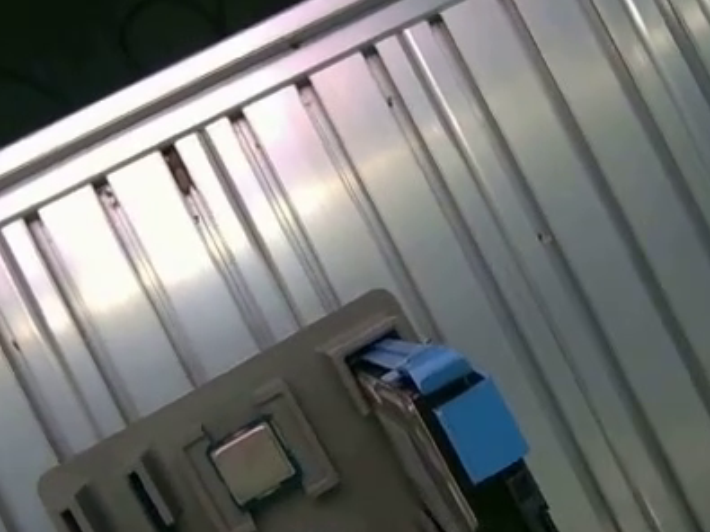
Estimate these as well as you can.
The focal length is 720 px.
Query: Estimate the camera's range to the point at (603, 121). Say it as you would aloud.
Result: Forty centimetres
Query: Work out how far the point at (209, 443) is from the point at (603, 121). Say it as you would aloud.
Result: Twenty-seven centimetres
Query: How far is the small square silver chip at (252, 464) from where the picture was taken? Say it as you would aloud.
Result: Thirty-four centimetres
Query: how far apart the small square silver chip at (252, 464) and the point at (297, 434)
Say it as you would aloud.
Result: Three centimetres
